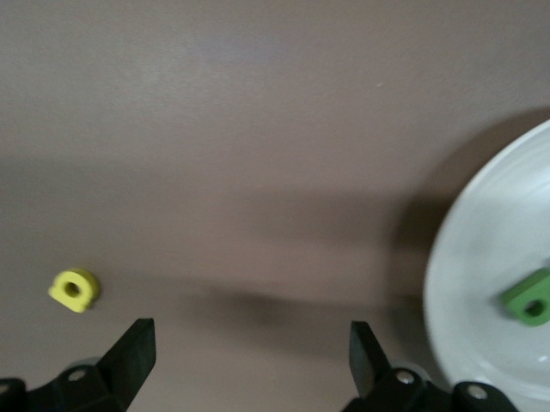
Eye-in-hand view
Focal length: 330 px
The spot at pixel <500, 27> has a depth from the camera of 6.9 in.
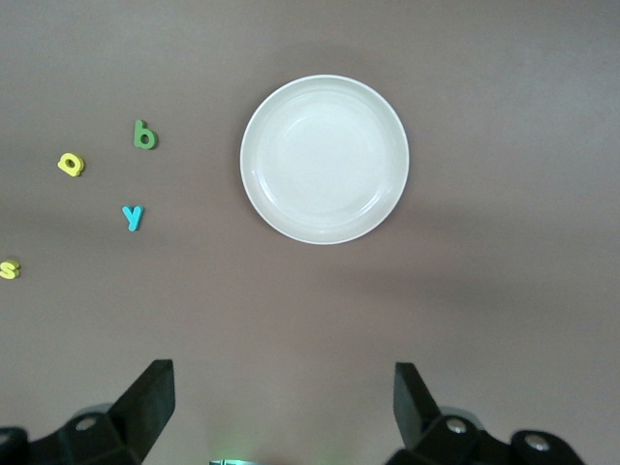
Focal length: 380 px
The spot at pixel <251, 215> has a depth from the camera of 19.1 in.
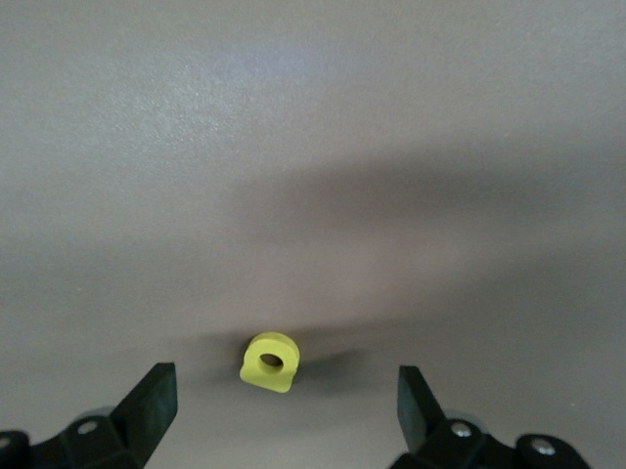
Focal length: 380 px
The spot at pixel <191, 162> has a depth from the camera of 6.3 in.
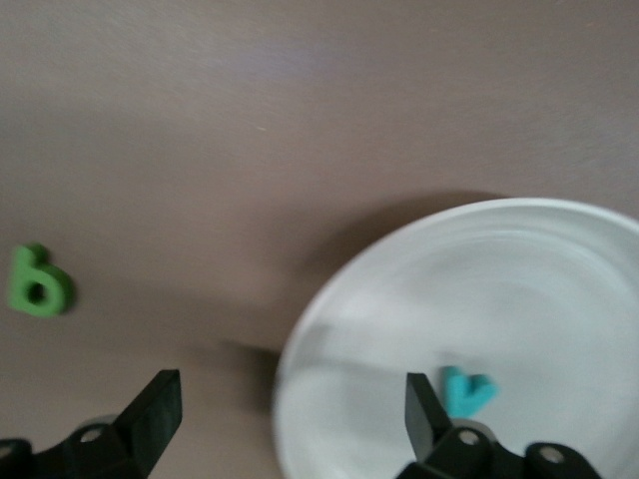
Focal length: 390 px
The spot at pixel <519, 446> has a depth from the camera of 7.7 in.
